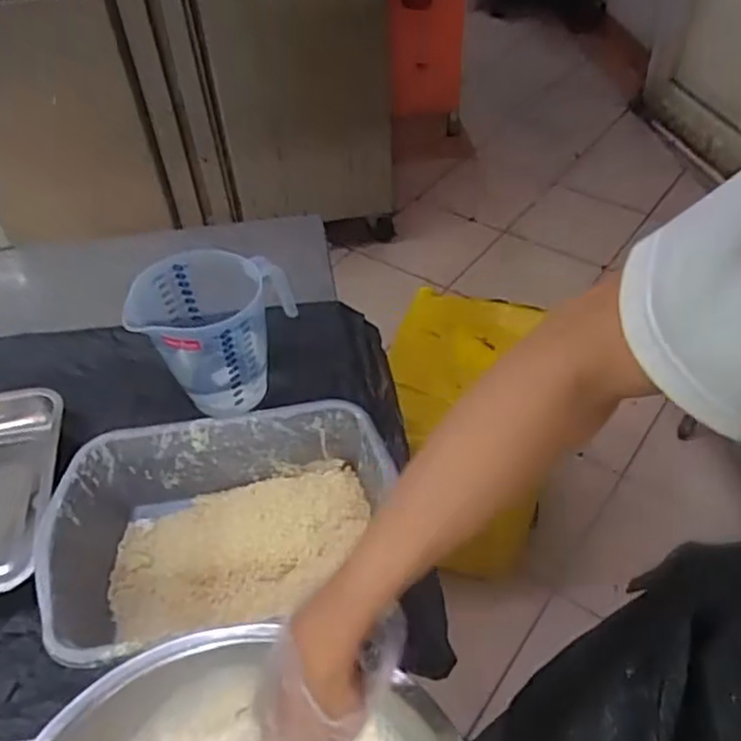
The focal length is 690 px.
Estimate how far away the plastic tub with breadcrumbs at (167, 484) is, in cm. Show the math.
Edge pixels: (40, 626), (371, 419)
True size ≈ 41.4 cm
Size in the image = sqrt((371 - 40)^2 + (626 - 419)^2) = 390 px
Distance from the camera = focal length * true size / size in the image = 690 * 41.4 / 390 = 73.2 cm
